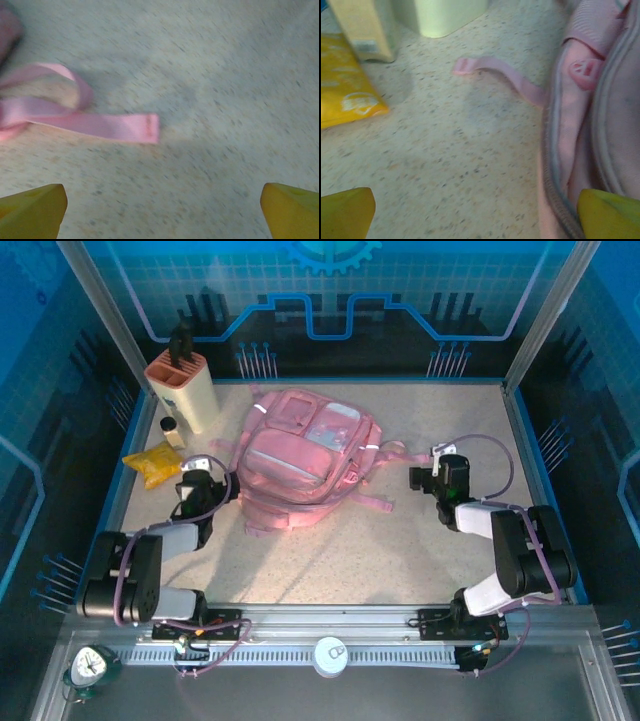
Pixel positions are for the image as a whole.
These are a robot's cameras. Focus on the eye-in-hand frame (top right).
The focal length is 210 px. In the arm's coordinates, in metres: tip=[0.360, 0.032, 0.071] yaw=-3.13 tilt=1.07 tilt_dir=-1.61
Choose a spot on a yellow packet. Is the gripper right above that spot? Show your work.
Yellow packet: pixel (336, 78)
Where the gripper would land: (467, 222)
Gap right in the image ≈ -0.110 m
Gap up in the image ≈ 0.098 m
Image right, in the arm's axes = (cos(yaw), sin(yaw)) = (cos(-3.13), sin(-3.13)) = (-1.000, -0.012)
Image up, in the arm's axes = (-sin(yaw), cos(yaw)) = (0.012, -1.000)
Move = gap right × image right + gap up × image up = -0.110 × (-1.000, -0.012) + 0.098 × (0.012, -1.000) = (0.111, -0.097) m
New position = tip + move = (0.360, 0.032) + (0.111, -0.097) = (0.471, -0.065) m
Length of the move = √(0.111² + (-0.097)²) = 0.147 m
Lined up (within 0.02 m)? 0.147 ≥ 0.02, so no
